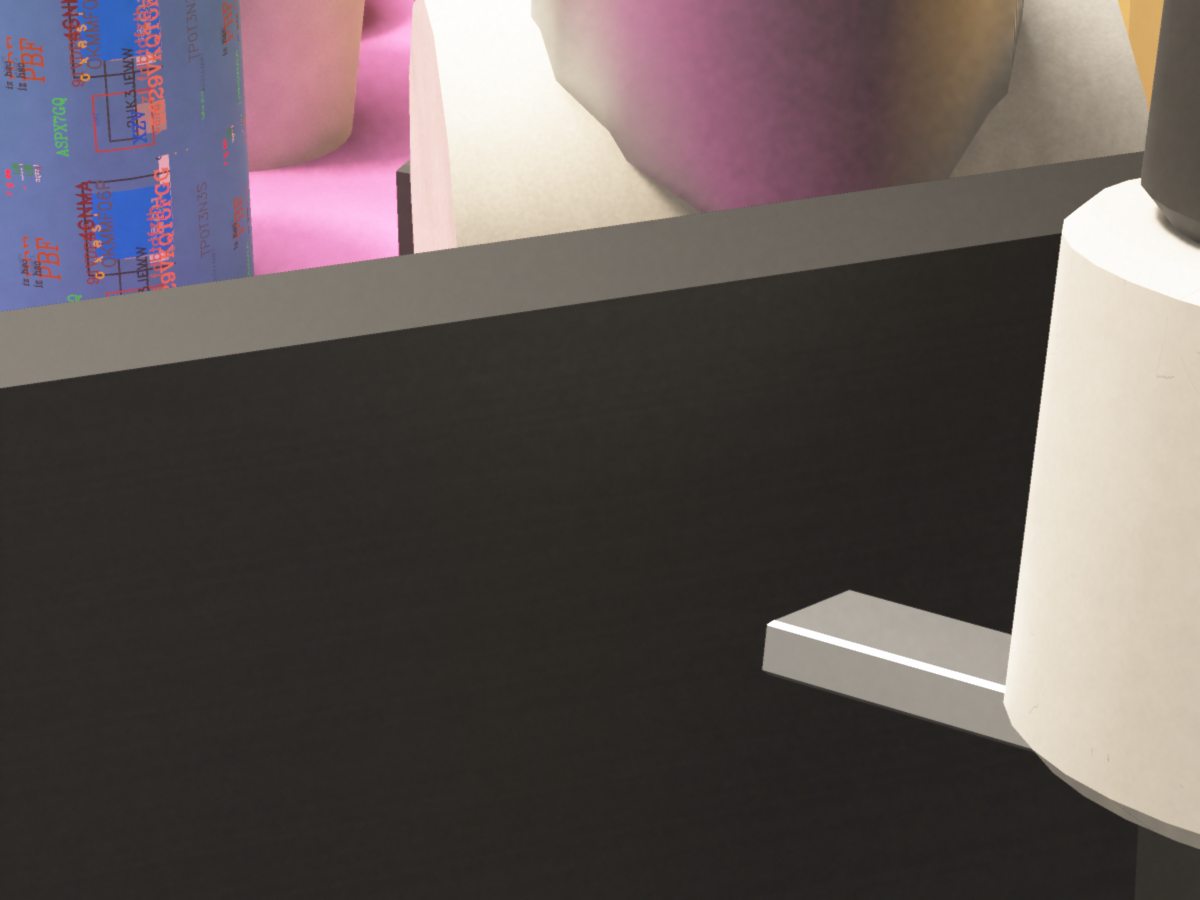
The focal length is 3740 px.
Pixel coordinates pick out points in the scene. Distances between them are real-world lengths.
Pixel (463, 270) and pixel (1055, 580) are 10.7 cm apart.
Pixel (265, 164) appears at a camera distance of 103.2 cm.
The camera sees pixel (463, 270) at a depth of 43.3 cm.
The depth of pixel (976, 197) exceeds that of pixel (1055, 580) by 10.2 cm.
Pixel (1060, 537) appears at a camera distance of 34.8 cm.
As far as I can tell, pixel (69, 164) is 89.8 cm from the camera.
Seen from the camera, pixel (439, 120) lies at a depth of 61.7 cm.
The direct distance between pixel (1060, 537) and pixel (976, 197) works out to 11.0 cm.
